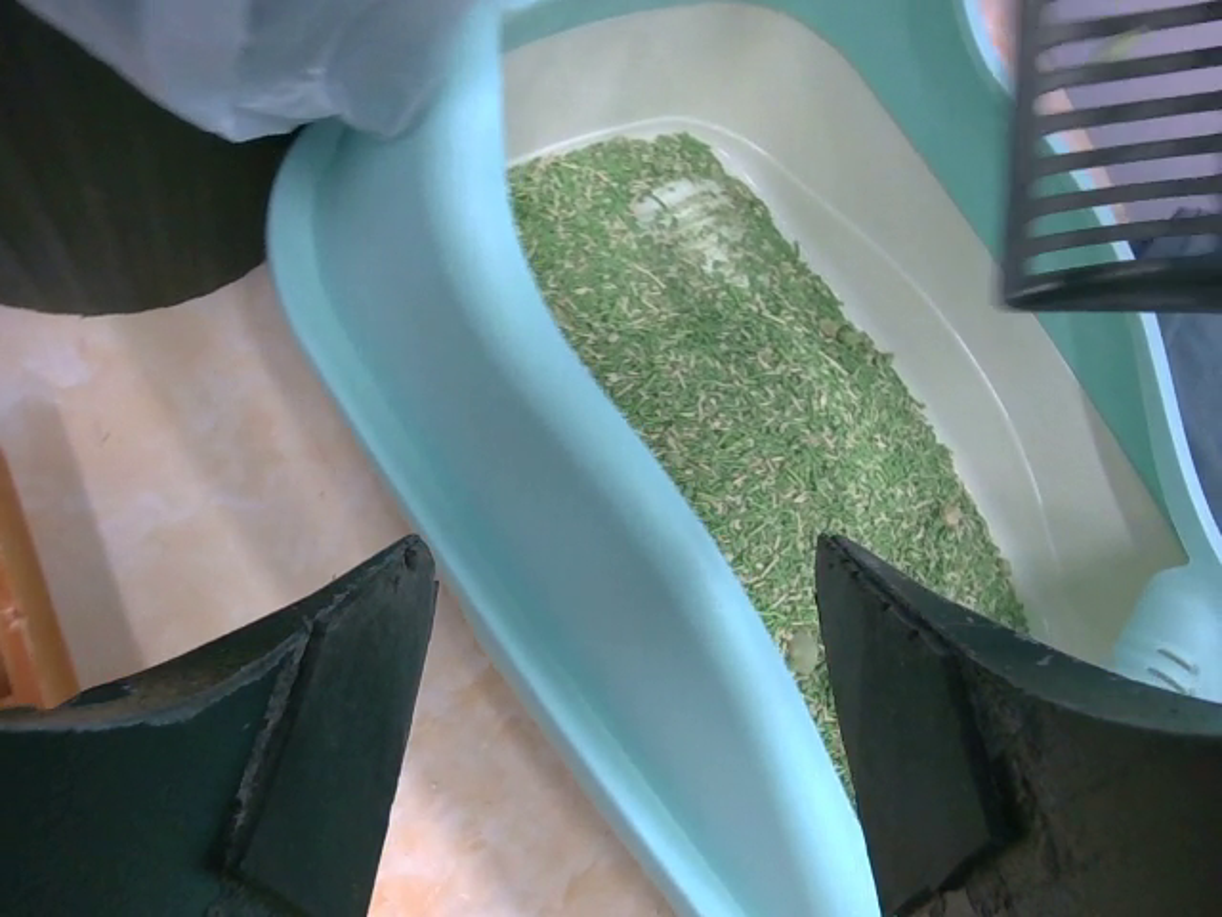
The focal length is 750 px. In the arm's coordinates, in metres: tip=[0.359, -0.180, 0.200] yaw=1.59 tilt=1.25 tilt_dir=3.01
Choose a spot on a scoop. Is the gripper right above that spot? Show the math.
Scoop: pixel (1119, 151)
Spot straight below the gripper: (515, 615)
Error right in the picture ≈ 0.132 m
Error up in the picture ≈ 0.116 m
Picture right, in the arm's axes = (cos(yaw), sin(yaw)) = (cos(1.59), sin(1.59)) = (-0.019, 1.000)
Picture up, in the arm's axes = (-sin(yaw), cos(yaw)) = (-1.000, -0.019)
Move = error right * picture right + error up * picture up = 0.132 * (-0.019, 1.000) + 0.116 * (-1.000, -0.019) = (-0.119, 0.130) m
Goal = tip + move = (0.359, -0.180) + (-0.119, 0.130) = (0.240, -0.050) m
Distance to move = sqrt((-0.119)^2 + 0.130^2) = 0.176 m
Lined up (within 0.02 m)? 0.176 >= 0.02, so no
